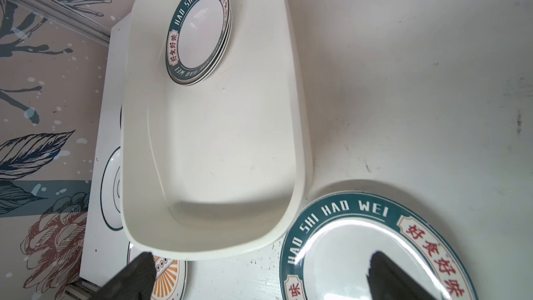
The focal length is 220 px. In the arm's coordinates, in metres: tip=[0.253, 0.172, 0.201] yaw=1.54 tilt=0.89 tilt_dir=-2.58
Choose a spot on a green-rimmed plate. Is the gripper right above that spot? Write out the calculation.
Green-rimmed plate: at (349, 225)
Where the gripper would land: (350, 220)
Error right in the picture ≈ -0.002 m
Error up in the picture ≈ -0.005 m
Picture right, in the arm's axes = (cos(yaw), sin(yaw)) = (cos(1.54), sin(1.54)) = (0.031, 1.000)
Picture up, in the arm's axes = (-sin(yaw), cos(yaw)) = (-1.000, 0.031)
Move = error right · picture right + error up · picture up = -0.002 · (0.031, 1.000) + (-0.005) · (-1.000, 0.031) = (0.005, -0.002) m
Target = tip + move = (0.253, 0.172) + (0.005, -0.002) = (0.258, 0.170) m
Length of the move = √(0.005² + (-0.002)²) = 0.005 m
Lined up (within 0.02 m)? 0.005 < 0.02, so yes
